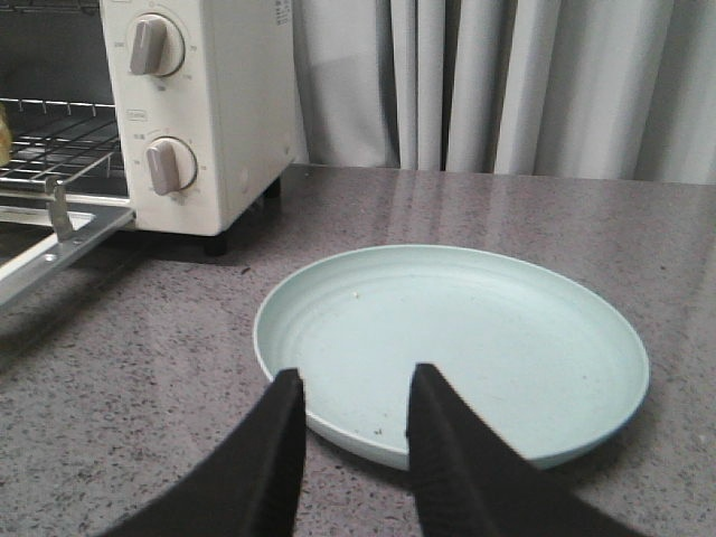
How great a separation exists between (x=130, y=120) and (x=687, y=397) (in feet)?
1.208

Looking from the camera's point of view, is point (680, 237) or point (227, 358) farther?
point (680, 237)

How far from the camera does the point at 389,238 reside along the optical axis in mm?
468

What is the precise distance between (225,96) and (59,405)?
0.704 feet

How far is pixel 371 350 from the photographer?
307mm

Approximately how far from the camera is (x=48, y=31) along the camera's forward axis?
1.826 feet

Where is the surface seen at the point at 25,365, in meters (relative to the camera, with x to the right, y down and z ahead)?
(-0.178, 0.057, 0.292)

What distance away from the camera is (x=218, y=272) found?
1.301 ft

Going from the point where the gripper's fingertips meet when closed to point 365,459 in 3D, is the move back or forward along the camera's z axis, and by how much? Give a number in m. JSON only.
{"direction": "forward", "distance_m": 0.122}

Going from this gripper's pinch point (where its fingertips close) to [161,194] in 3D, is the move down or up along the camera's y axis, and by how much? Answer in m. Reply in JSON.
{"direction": "up", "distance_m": 0.073}

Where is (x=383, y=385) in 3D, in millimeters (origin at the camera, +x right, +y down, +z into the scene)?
(11, 66, 280)

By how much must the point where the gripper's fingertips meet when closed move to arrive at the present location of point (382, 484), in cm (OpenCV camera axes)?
(0.7, 6.2, 11.0)

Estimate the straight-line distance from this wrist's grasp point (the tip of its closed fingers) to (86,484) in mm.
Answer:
165

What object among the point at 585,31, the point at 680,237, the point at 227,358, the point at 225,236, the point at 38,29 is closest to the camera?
the point at 227,358

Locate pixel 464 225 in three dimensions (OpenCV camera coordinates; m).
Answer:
(0.094, -0.029, 0.501)

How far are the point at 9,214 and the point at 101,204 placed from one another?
0.193 ft

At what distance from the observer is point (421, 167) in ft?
2.228

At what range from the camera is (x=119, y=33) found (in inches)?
13.44

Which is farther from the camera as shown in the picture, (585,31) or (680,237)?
(585,31)

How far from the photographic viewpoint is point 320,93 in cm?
68.1

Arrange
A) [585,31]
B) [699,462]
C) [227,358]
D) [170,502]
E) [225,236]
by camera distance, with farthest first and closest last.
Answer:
[585,31], [225,236], [227,358], [699,462], [170,502]

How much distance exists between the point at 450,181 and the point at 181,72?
13.76 inches

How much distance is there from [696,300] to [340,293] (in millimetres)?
246

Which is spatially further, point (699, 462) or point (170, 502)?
point (699, 462)

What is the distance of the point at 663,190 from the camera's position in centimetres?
61.3

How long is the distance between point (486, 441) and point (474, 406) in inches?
7.65

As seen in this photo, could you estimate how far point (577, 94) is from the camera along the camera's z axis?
63.2 centimetres
